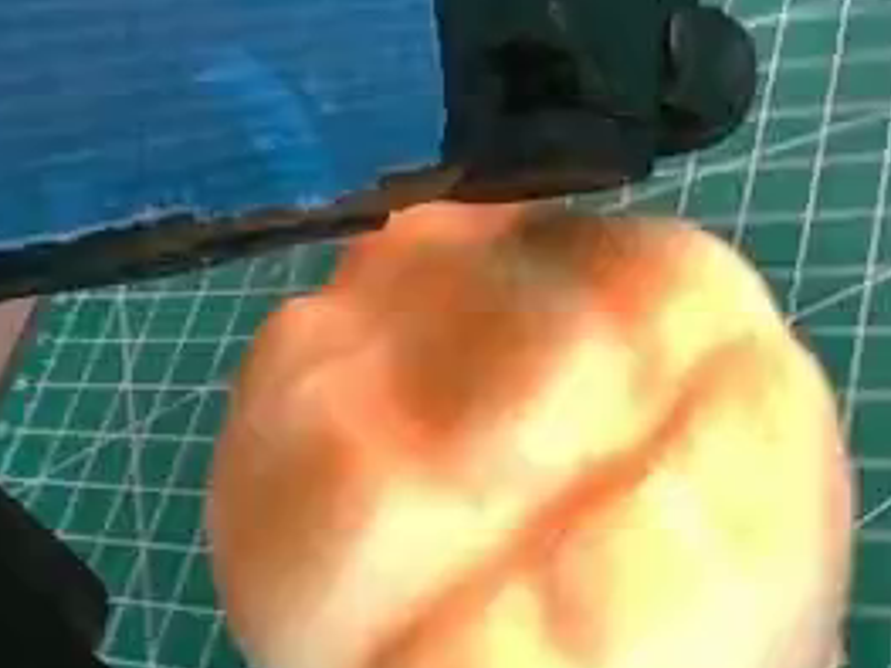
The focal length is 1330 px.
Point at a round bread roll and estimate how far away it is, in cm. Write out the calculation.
Pixel: (533, 503)
Opposite edges: (208, 517), (852, 517)
Apparent size = 852 − 208 = 644 px
True size ≈ 7.2 cm
Distance = focal length × true size / apparent size = 1330 × 7.2 / 644 = 14.9 cm
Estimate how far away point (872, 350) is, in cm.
17.1
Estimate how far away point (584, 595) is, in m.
0.133
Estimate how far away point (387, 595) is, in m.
0.139
